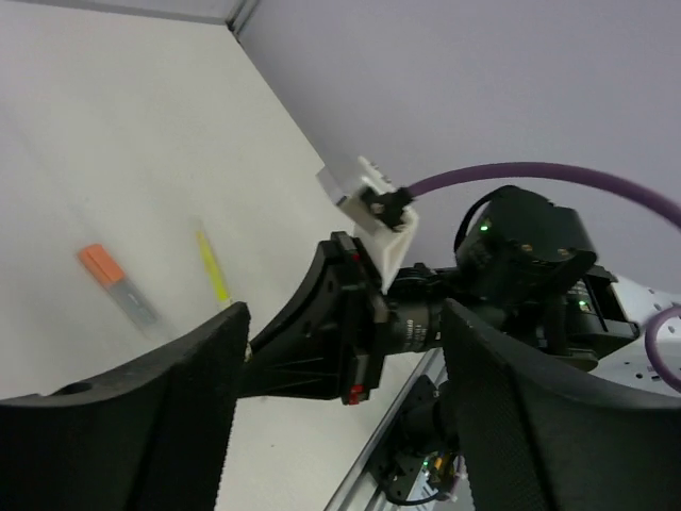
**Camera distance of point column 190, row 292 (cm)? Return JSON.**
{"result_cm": 47.7}

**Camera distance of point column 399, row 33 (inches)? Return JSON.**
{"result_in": 27.5}

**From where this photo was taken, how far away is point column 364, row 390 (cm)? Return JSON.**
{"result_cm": 27.7}

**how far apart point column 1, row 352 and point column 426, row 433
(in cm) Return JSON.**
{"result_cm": 46.5}

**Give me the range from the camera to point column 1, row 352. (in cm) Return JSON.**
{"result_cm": 33.7}

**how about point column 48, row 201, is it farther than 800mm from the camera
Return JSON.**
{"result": false}

